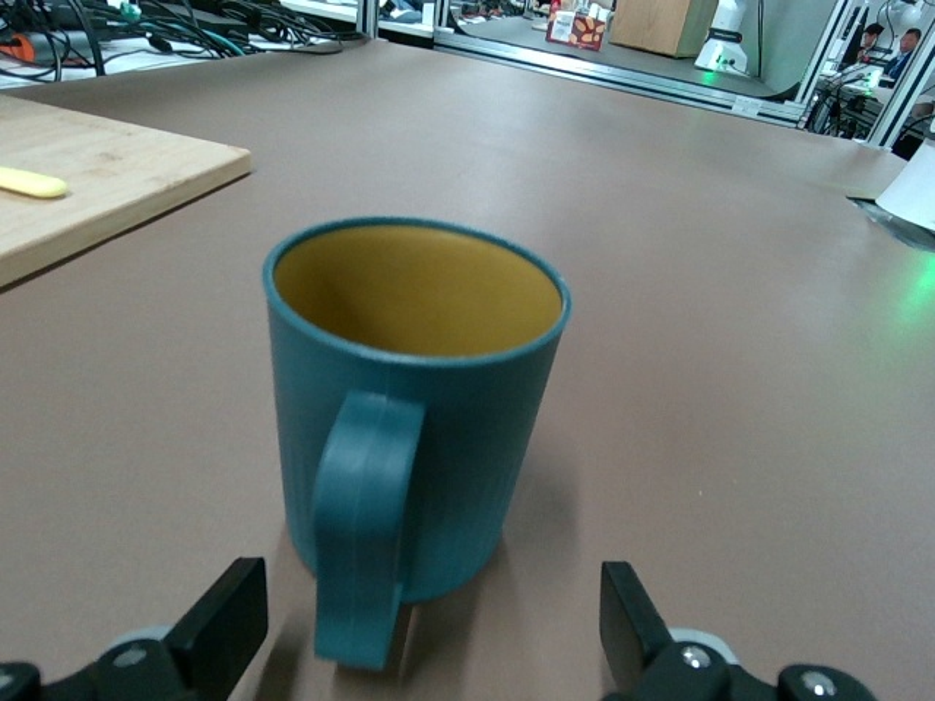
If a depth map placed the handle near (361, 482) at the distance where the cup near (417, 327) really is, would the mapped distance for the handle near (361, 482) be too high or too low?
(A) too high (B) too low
(A) too high
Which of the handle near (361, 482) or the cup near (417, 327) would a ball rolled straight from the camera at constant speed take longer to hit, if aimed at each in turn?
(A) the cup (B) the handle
(A) the cup
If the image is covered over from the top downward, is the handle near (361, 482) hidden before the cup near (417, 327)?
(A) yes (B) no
(B) no
